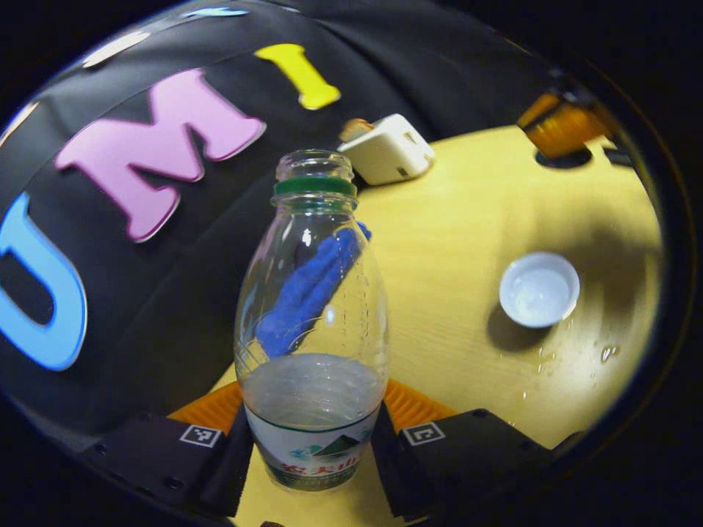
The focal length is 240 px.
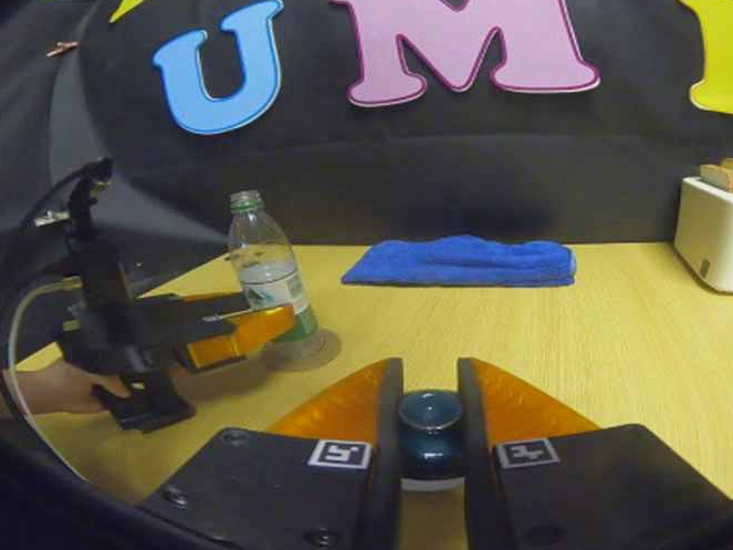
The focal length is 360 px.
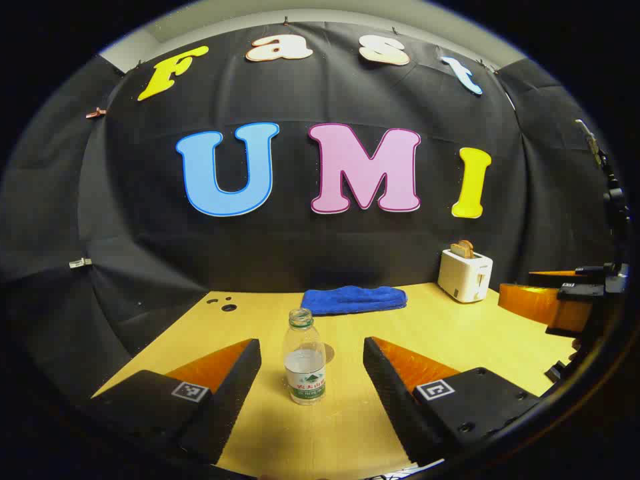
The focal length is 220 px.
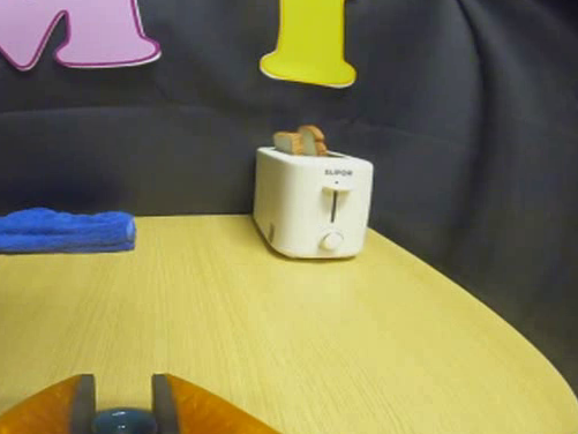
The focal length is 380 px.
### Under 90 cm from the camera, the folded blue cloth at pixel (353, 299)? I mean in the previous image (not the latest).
Yep.

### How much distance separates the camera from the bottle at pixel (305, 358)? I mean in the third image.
24.0 cm.

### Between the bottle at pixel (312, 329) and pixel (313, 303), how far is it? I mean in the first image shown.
1.0 cm.

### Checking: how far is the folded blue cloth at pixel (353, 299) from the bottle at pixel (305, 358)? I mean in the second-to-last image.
41.4 cm.

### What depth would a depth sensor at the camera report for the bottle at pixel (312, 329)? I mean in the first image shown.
7.4 cm.

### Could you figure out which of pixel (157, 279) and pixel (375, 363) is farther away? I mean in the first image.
Pixel (157, 279).

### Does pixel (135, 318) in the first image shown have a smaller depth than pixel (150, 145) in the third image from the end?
Yep.

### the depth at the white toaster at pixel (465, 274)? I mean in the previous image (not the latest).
57.8 cm.

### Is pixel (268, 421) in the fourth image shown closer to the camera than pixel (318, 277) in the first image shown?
Nope.

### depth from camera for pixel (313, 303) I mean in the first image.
7.5 cm.

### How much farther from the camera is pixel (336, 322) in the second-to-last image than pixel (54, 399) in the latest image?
46.2 cm.

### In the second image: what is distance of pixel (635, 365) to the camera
26.2 cm.

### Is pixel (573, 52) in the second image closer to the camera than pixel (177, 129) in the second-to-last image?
Yep.

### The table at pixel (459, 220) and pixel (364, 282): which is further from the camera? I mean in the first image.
The table at pixel (459, 220).

